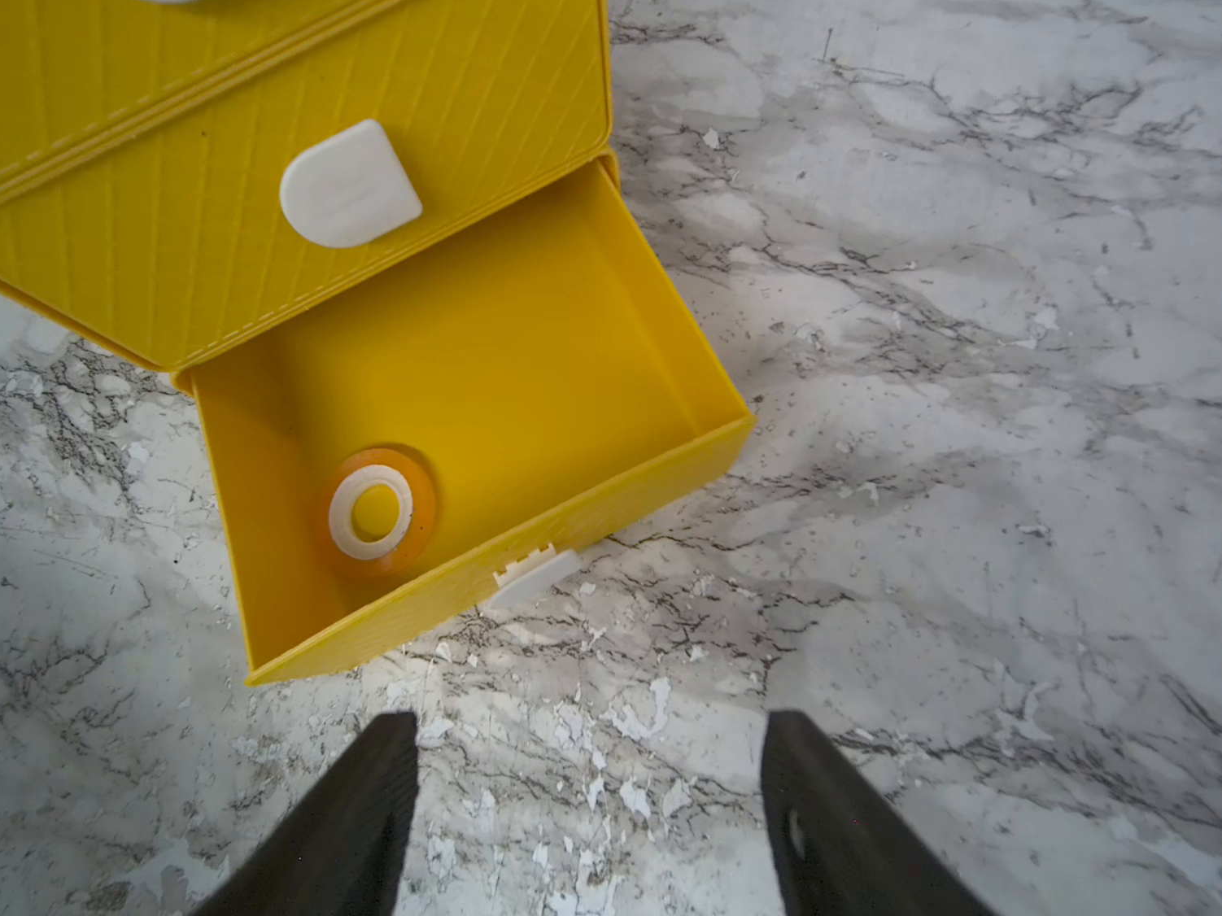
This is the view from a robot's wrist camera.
Wider than 3 inches? I mean the white plastic tab handle @ (x=350, y=198).
Answer:
No
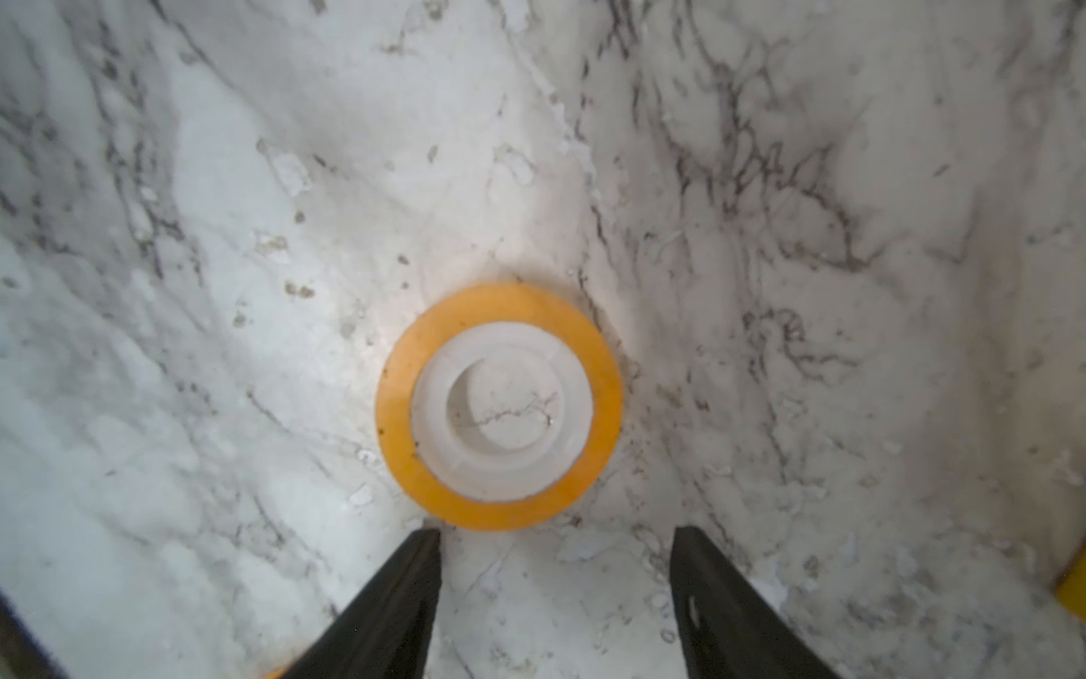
Wider than 4 inches? I mean the tape @ (x=492, y=303).
Answer:
No
